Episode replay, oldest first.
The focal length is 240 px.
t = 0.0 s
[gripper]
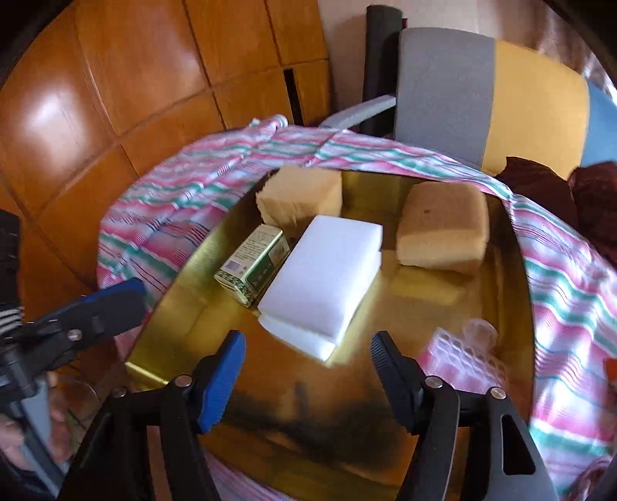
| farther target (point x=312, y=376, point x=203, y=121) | point x=203, y=121 |
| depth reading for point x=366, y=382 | 15.5 centimetres |
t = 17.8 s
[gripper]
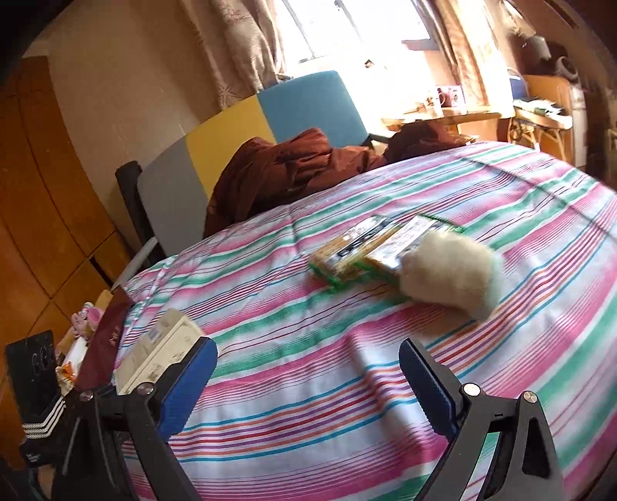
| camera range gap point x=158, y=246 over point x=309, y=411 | 92.2 centimetres |
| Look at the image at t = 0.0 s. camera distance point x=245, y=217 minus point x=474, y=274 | 6.3 centimetres |
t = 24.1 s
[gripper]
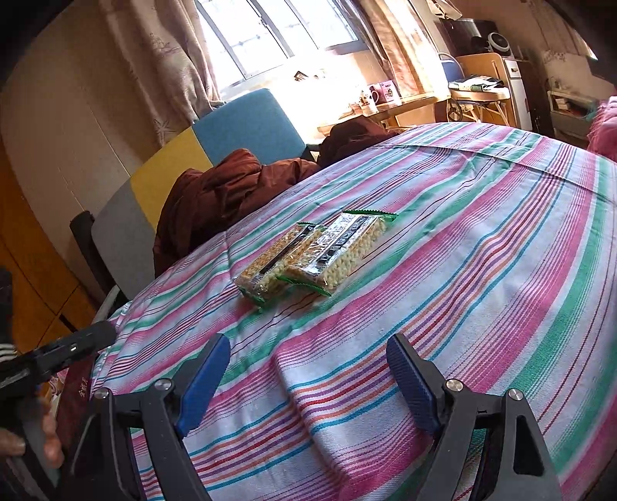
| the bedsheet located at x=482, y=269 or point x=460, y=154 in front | the bedsheet located at x=482, y=269 |
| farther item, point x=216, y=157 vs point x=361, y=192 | point x=216, y=157 |
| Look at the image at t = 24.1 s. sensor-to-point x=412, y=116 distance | 89.4 centimetres |
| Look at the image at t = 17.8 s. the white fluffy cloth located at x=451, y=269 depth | 13.4 centimetres |
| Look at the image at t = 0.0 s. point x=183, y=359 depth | 18.9 centimetres |
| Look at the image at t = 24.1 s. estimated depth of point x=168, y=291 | 33.7 centimetres |
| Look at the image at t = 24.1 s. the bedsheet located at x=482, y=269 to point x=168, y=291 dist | 40.2 centimetres |
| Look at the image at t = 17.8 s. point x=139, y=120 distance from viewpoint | 90.2 centimetres |
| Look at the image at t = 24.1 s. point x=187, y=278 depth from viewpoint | 35.0 centimetres |
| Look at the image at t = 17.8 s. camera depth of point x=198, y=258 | 41.3 centimetres |
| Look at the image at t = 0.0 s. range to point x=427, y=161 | 31.2 centimetres |
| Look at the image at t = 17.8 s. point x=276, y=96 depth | 79.8 centimetres |
